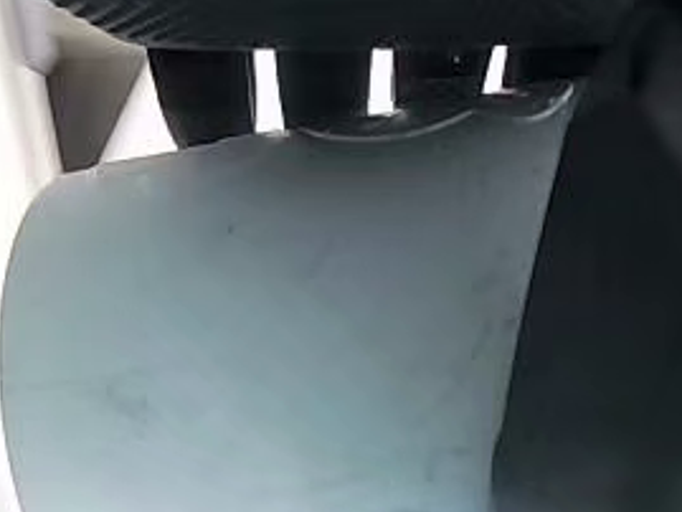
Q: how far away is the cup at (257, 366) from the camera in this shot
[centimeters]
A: 7.6 cm
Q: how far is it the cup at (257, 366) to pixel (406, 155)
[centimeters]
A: 2.7 cm
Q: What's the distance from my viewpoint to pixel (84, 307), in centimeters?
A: 8.0 cm
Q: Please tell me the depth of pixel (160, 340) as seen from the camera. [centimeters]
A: 7.8 cm
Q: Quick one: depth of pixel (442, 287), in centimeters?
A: 7.3 cm
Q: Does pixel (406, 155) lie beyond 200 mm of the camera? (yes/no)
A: No
